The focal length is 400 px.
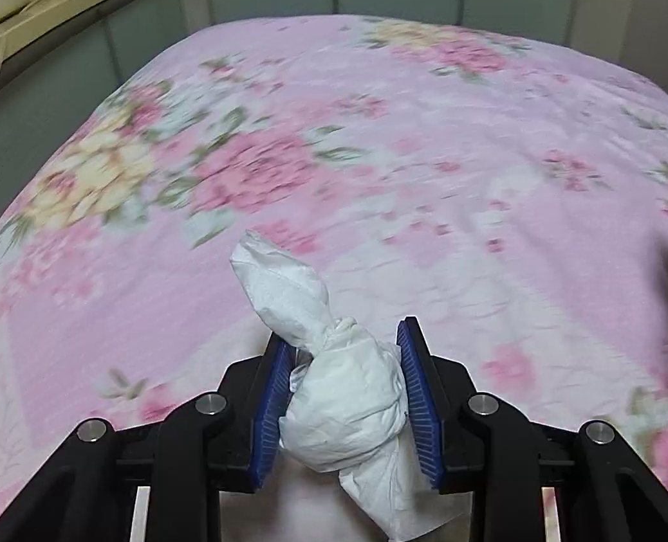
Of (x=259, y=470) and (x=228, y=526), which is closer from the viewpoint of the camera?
(x=259, y=470)

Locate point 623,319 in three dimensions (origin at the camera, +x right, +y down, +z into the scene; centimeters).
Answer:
(14.0, 2.7, 15.5)

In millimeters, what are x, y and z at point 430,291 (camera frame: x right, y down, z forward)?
(42, 9, 172)

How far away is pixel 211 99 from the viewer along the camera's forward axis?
289 mm

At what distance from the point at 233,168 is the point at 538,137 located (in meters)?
0.219

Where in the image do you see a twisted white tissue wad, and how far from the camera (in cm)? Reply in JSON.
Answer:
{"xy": [343, 386], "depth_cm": 9.2}

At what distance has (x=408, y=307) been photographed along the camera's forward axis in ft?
0.549

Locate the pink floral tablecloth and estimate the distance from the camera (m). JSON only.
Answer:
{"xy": [408, 168], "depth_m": 0.230}

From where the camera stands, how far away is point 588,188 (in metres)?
0.217

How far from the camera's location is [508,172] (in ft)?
0.746

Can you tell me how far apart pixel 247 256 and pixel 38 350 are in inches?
5.06

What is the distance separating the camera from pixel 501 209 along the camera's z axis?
0.206 m

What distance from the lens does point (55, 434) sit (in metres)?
0.123

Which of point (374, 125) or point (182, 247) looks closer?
point (182, 247)

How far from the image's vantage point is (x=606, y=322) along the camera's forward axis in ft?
0.508

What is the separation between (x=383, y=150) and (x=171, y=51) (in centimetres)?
29.6

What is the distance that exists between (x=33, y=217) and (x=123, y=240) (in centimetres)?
8.6

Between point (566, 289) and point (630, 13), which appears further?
point (630, 13)

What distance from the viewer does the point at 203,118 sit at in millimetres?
270
